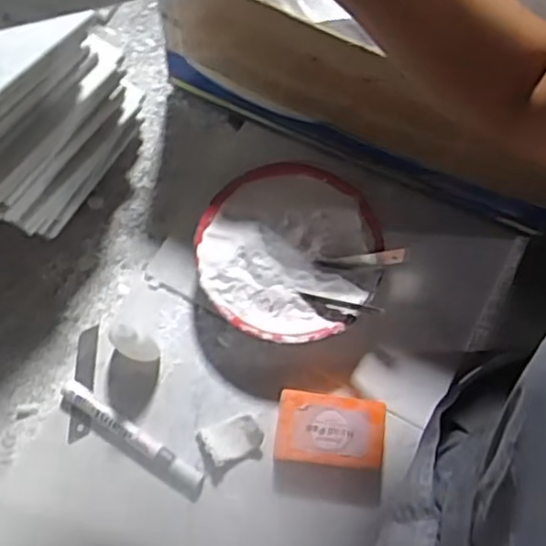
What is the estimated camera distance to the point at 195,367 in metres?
0.613

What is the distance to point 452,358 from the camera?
649mm

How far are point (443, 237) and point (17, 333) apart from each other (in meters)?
0.421

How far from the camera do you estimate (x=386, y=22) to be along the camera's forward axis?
1.216 feet

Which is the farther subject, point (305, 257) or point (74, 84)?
point (305, 257)

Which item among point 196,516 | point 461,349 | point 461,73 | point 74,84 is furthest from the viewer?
point 461,349

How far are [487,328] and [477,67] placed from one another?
33.3 cm

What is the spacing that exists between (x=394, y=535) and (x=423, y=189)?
34.3 cm

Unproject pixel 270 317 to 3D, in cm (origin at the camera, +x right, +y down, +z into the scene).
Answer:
(-0.2, 3.9, 58.7)

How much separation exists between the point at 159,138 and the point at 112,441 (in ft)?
0.991

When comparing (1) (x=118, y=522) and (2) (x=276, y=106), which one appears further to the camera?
(2) (x=276, y=106)

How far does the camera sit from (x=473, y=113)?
40.6 cm

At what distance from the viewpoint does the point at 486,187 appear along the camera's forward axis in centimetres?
62.9

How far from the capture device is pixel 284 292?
593 millimetres

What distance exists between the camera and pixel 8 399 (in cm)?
61.2

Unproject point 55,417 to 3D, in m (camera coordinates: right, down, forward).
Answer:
(-0.192, 0.127, 0.601)

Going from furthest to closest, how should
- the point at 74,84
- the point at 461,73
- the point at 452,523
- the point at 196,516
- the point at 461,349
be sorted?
the point at 461,349 → the point at 196,516 → the point at 74,84 → the point at 452,523 → the point at 461,73

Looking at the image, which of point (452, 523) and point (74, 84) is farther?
point (74, 84)

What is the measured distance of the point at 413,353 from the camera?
652mm

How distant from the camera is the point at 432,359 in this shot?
0.651 metres

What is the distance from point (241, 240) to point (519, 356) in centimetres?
25.5

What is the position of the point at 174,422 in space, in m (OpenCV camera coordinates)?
(-0.087, 0.132, 0.597)

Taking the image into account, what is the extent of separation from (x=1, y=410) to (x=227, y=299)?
227 mm
